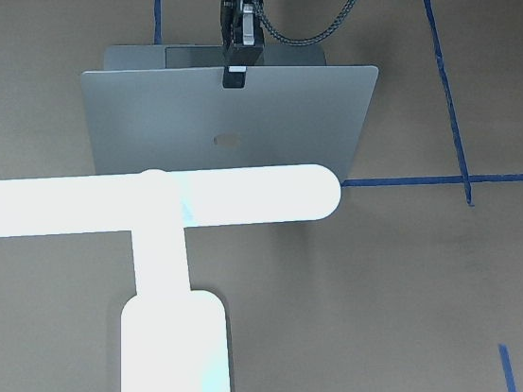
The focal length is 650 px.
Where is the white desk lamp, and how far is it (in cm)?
(175, 383), 42.5 cm
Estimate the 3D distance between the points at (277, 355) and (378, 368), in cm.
11.8
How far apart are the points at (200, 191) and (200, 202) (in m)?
0.008
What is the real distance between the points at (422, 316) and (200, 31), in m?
0.472
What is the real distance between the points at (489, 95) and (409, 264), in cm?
27.7
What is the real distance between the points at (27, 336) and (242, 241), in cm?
27.7
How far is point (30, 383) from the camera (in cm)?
73.8
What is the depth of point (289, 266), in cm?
80.3
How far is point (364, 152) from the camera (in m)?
0.867
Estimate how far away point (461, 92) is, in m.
0.917
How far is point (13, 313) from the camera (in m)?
0.766
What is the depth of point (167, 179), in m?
0.473
